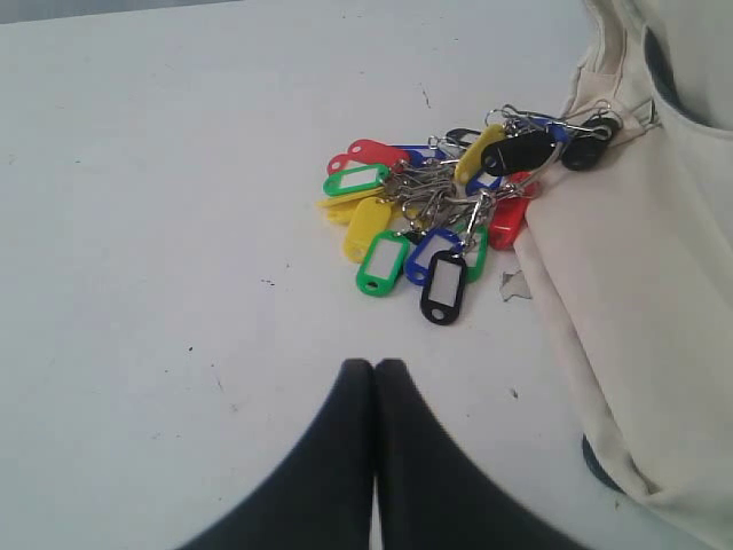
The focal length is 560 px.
What distance separates point (x=288, y=64) from point (x=637, y=42), in cm? Tell me briefly.
I'd say 30.6 centimetres.
what is distance of point (x=567, y=250) to the camera
(in cm) Tell me briefly.
Estimated at 29.4 centimetres.
Along the viewing direction, how far away is point (x=296, y=253), in cm? Tell me briefly.
Roughly 34.1 centimetres from the viewpoint.
Need depth of point (x=288, y=64) from the camera. (in cm) Tell me briefly.
53.2 centimetres or so.
Does the camera see point (x=302, y=61) from a shorter distance than point (x=637, y=42)? (Y/N)
N
What's the 3D distance point (x=302, y=61) to point (x=296, y=253), in cm? Tell me briefly.
That's roughly 26.4 centimetres.
Point (x=616, y=304) or point (x=567, y=196): which one is farther away from the camera? Tell me briefly.
Farther: point (x=567, y=196)
